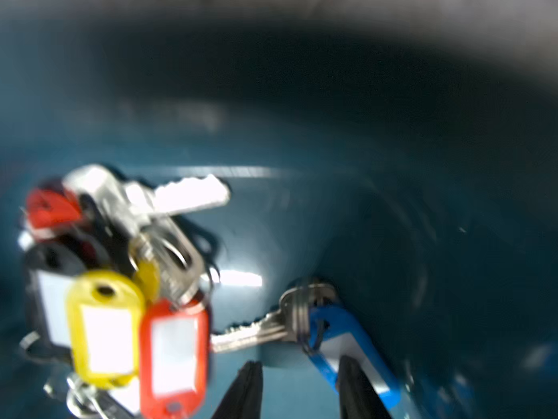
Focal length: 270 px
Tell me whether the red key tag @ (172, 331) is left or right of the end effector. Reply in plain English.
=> Compared with the jaws, the red key tag @ (172, 331) is off to the left.
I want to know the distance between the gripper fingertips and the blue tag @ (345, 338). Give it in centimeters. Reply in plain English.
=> The distance separating the blue tag @ (345, 338) from the fingertips is 2.3 cm.
